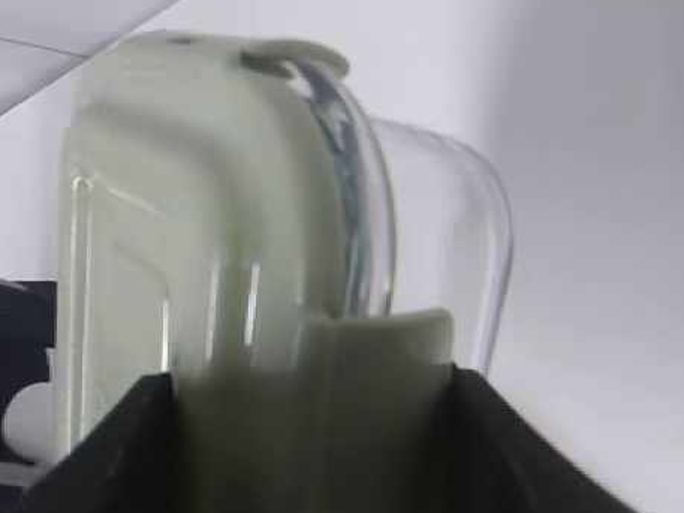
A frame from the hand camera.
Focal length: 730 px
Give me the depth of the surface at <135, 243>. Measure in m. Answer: Approx. 0.13 m.
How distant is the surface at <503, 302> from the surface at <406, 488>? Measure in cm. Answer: Approx. 18 cm.
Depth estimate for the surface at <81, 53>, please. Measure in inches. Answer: Approx. 22 in.
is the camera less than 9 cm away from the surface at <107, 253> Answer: No.
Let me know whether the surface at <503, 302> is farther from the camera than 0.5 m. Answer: No.
